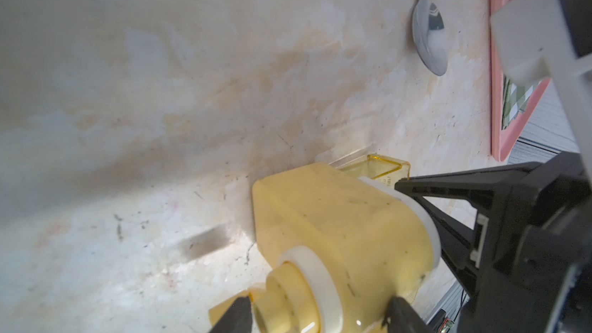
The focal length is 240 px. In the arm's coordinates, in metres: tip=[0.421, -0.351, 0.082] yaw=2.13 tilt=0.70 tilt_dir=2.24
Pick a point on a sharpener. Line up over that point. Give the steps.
Sharpener: at (339, 235)
Spot straight below the gripper: (308, 298)
Offset right in the image ≈ 0.013 m
Offset up in the image ≈ 0.024 m
Image right, in the arm's axes = (cos(yaw), sin(yaw)) = (cos(2.13), sin(2.13)) = (-0.531, 0.848)
Image up, in the arm's axes = (-sin(yaw), cos(yaw)) = (-0.848, -0.531)
Move = offset right × image right + offset up × image up = 0.013 × (-0.531, 0.848) + 0.024 × (-0.848, -0.531) = (-0.027, -0.002) m
Goal = tip + move = (0.421, -0.351) + (-0.027, -0.002) = (0.394, -0.353) m
Length of the move = √((-0.027)² + (-0.002)²) = 0.027 m
Lined up to begin with (within 0.02 m)? 0.027 ≥ 0.02, so no
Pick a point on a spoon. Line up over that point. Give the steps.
Spoon: at (429, 36)
Spot straight below the gripper: (308, 298)
Offset right in the image ≈ 0.154 m
Offset up in the image ≈ 0.096 m
Image right, in the arm's axes = (cos(yaw), sin(yaw)) = (cos(2.13), sin(2.13)) = (-0.531, 0.848)
Image up, in the arm's axes = (-sin(yaw), cos(yaw)) = (-0.848, -0.531)
Move = offset right × image right + offset up × image up = 0.154 × (-0.531, 0.848) + 0.096 × (-0.848, -0.531) = (-0.163, 0.080) m
Goal = tip + move = (0.421, -0.351) + (-0.163, 0.080) = (0.258, -0.271) m
Length of the move = √((-0.163)² + 0.080²) = 0.182 m
Lined up to begin with (within 0.02 m)? 0.182 ≥ 0.02, so no
